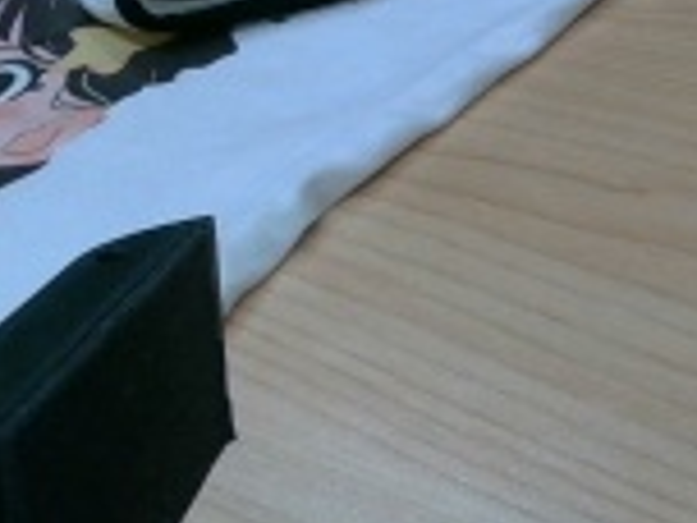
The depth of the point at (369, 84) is 25.9 cm.
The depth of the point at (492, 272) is 19.7 cm.
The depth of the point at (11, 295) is 21.8 cm.
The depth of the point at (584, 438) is 16.1 cm.
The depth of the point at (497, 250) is 20.3 cm.
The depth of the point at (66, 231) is 23.2 cm.
